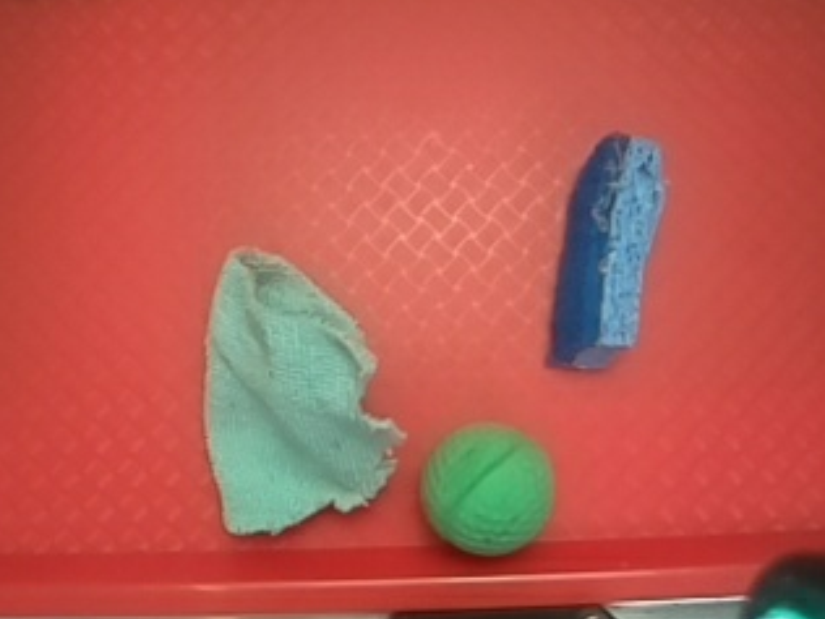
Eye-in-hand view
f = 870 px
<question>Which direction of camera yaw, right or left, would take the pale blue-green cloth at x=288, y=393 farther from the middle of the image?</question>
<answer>right</answer>
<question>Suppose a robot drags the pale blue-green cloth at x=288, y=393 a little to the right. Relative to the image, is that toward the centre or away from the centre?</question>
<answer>toward the centre</answer>
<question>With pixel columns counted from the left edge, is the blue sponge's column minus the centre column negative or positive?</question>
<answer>positive</answer>
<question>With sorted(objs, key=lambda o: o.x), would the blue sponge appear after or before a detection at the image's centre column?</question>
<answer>after</answer>
